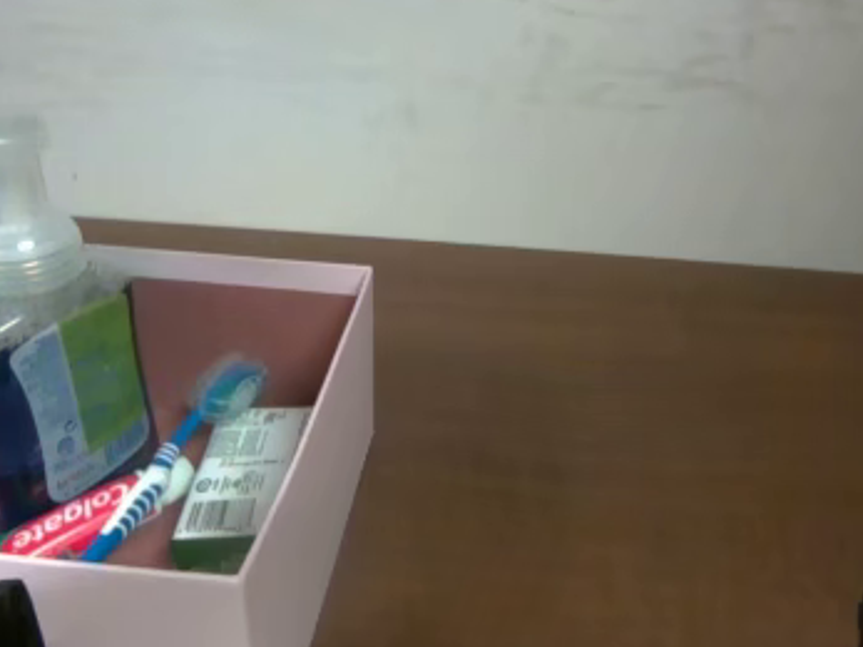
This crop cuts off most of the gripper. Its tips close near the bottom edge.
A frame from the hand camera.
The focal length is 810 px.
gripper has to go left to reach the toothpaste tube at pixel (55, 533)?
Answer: yep
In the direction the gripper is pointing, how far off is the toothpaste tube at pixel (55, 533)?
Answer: about 18cm
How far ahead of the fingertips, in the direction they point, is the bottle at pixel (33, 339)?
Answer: about 20cm
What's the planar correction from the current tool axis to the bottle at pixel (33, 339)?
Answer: left 15cm, then down 6cm
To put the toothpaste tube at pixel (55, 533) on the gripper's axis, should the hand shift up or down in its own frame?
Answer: down
